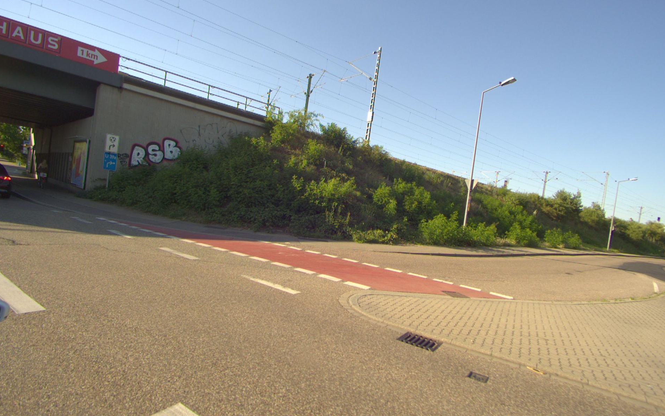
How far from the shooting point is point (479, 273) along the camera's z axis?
36.8 ft

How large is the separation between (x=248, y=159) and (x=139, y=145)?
7.23m

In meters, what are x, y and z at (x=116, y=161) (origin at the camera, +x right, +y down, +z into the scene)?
(-11.52, -2.37, 18.57)

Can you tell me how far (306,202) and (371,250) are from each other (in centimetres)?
463

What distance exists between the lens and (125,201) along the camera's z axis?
55.3ft

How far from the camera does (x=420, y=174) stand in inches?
1141

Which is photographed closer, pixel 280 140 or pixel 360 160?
pixel 280 140

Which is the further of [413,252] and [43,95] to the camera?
[43,95]

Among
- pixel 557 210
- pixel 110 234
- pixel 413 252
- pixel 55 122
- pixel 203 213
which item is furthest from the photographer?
pixel 557 210

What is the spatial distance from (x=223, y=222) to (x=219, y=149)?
8.54 m

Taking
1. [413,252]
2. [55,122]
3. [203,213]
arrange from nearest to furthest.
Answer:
[413,252], [203,213], [55,122]

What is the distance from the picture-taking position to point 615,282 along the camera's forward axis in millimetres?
13667

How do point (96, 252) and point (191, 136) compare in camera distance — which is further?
point (191, 136)

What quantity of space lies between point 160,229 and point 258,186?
5496mm

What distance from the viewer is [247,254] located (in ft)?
29.8

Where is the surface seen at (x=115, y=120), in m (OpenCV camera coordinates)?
(-12.20, -4.72, 19.59)

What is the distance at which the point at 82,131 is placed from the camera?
2154 cm

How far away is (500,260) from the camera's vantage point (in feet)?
52.0

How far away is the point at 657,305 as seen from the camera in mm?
9784

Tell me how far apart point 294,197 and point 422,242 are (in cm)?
683

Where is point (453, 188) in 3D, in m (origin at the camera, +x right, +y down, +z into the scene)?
(12.00, -1.82, 34.20)

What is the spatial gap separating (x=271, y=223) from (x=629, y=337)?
1212 centimetres

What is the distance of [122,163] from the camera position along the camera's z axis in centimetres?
1994
